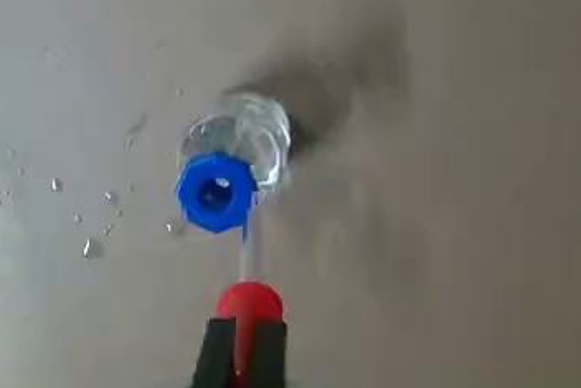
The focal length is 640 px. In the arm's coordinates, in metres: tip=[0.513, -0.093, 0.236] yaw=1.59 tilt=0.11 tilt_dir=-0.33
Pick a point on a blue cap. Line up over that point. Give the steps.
Blue cap: at (218, 187)
Spot straight below the gripper: (282, 158)
Offset right in the image ≈ -0.027 m
Offset up in the image ≈ -0.002 m
Image right, in the arm's axes = (cos(yaw), sin(yaw)) = (cos(1.59), sin(1.59)) = (-0.019, 1.000)
Image up, in the arm's axes = (-sin(yaw), cos(yaw)) = (-1.000, -0.019)
Move = offset right × image right + offset up × image up = -0.027 × (-0.019, 1.000) + (-0.002) × (-1.000, -0.019) = (0.003, -0.027) m
Target = tip + move = (0.513, -0.093) + (0.003, -0.027) = (0.516, -0.120) m
Distance to move = √(0.003² + (-0.027)²) = 0.027 m
Lined up before moving (within 0.02 m)? 0.027 ≥ 0.02, so no
